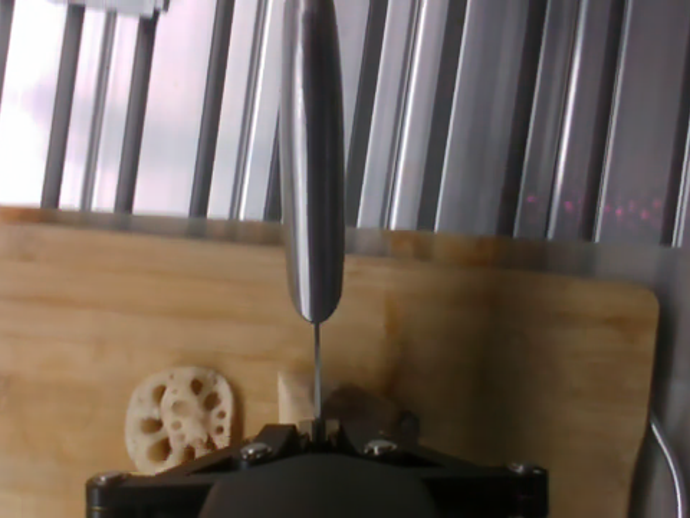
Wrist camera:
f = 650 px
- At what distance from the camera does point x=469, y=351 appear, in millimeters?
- It's roughly 317 mm from the lens.
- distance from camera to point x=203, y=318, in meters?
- Somewhere near 0.32 m.
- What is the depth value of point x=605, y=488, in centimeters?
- 31 cm, roughly.
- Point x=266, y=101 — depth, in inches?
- Roughly 13 in from the viewpoint.
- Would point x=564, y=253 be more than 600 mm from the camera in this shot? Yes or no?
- no
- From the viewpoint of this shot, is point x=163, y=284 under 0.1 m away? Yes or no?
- no
